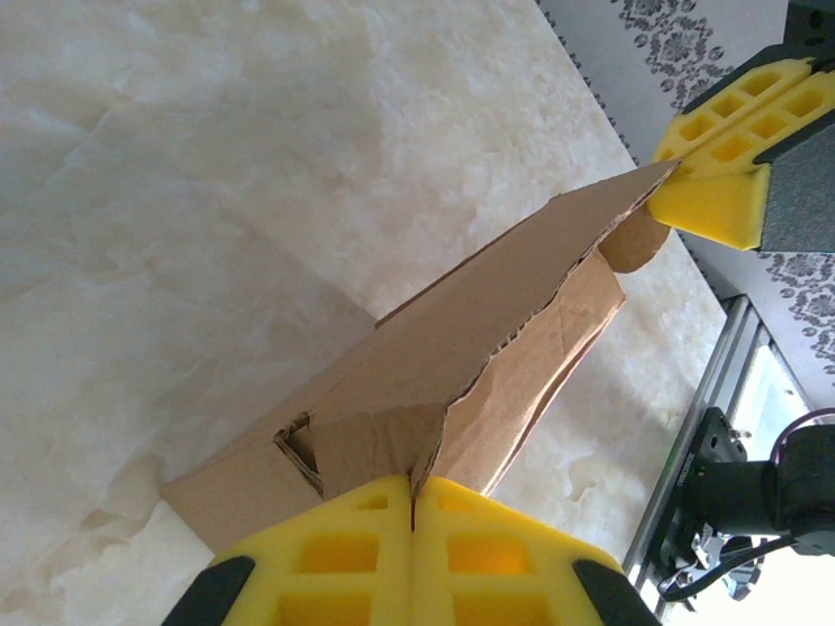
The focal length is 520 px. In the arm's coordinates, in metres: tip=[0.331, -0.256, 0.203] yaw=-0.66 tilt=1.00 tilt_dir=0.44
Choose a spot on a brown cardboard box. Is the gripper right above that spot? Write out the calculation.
Brown cardboard box: at (445, 390)
Going straight down, the gripper lands at: (196, 514)
Offset right in the picture ≈ 0.004 m
Offset up in the picture ≈ 0.021 m
Picture right, in the arm's axes = (cos(yaw), sin(yaw)) = (cos(-0.66), sin(-0.66)) = (0.790, -0.613)
Picture up, in the arm's axes = (-sin(yaw), cos(yaw)) = (0.613, 0.790)
Move = offset right · picture right + offset up · picture up = 0.004 · (0.790, -0.613) + 0.021 · (0.613, 0.790) = (0.016, 0.014) m
New position = tip + move = (0.331, -0.256) + (0.016, 0.014) = (0.347, -0.242) m
Length of the move = √(0.016² + 0.014²) = 0.021 m
Lined up (within 0.02 m)? 0.021 ≥ 0.02, so no
